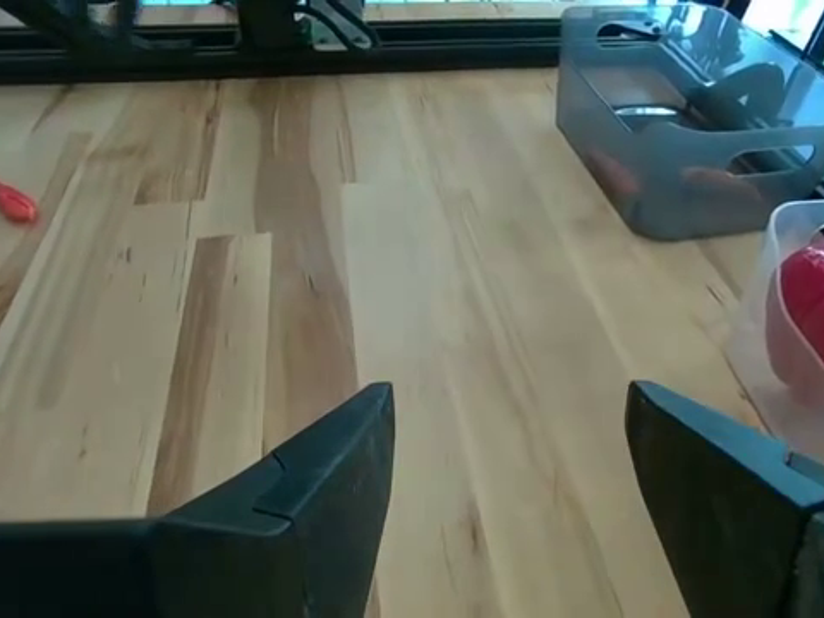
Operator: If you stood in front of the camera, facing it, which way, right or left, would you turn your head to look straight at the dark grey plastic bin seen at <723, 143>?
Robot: left
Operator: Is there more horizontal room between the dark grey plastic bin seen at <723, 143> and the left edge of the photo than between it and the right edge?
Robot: yes
